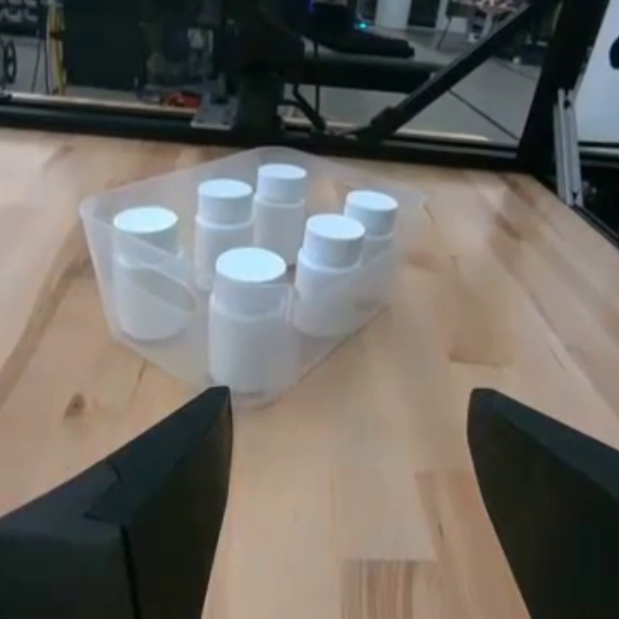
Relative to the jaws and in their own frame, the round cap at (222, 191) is 6.3 cm to the left, 0.7 cm up and 27.2 cm forward.
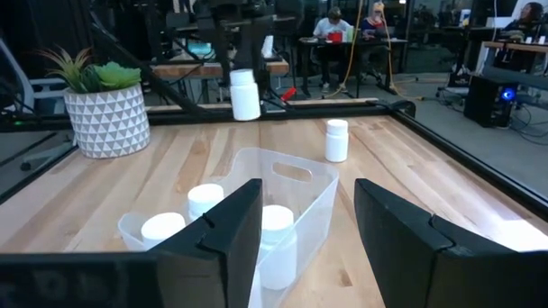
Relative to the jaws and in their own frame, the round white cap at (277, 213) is 2.0 cm to the left, 9.6 cm down and 13.3 cm forward.
